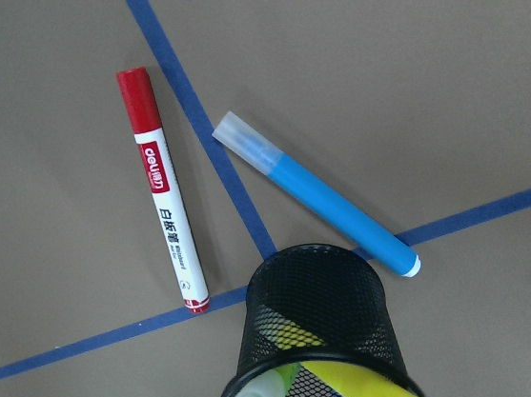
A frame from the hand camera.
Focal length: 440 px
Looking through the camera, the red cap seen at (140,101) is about 21.9 centimetres away.
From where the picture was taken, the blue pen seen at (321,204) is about 22.9 centimetres away.
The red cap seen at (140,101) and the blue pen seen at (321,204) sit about 10.6 centimetres from each other.
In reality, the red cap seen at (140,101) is 1.5 centimetres wide.
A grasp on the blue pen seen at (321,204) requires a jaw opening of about 1.5 centimetres.
